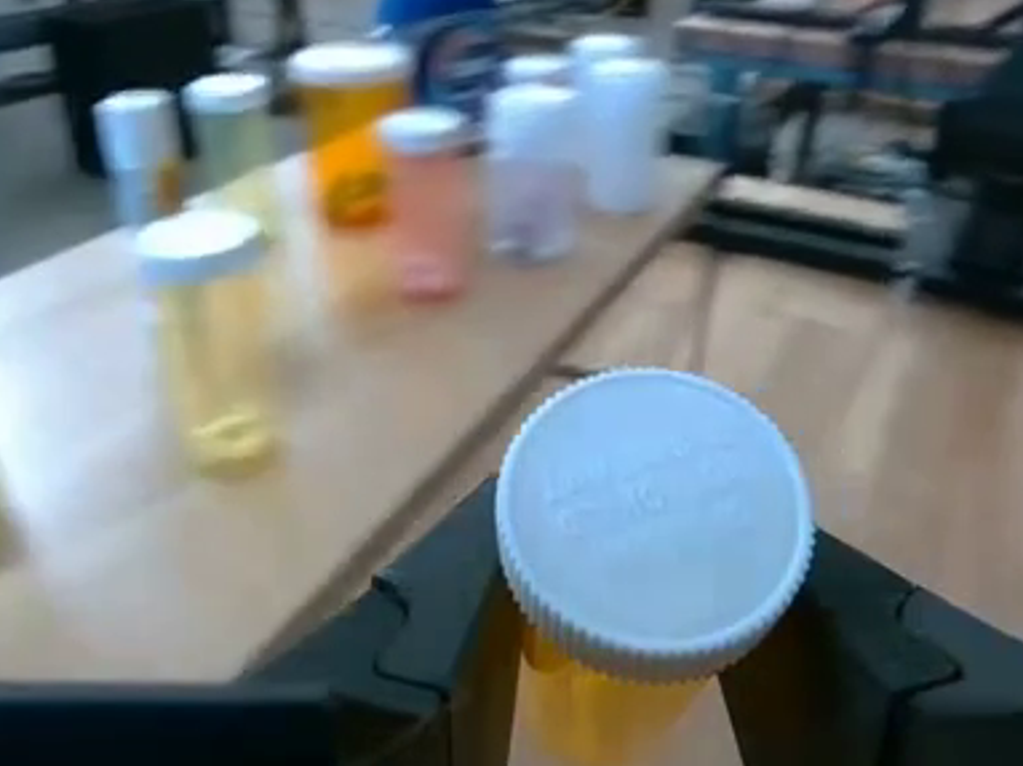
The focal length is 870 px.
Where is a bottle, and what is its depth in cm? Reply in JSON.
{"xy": [201, 244], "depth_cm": 19.5}
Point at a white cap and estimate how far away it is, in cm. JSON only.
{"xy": [653, 492], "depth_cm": 7.6}
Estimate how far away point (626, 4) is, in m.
5.36
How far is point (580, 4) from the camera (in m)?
5.39
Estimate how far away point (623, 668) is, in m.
0.07
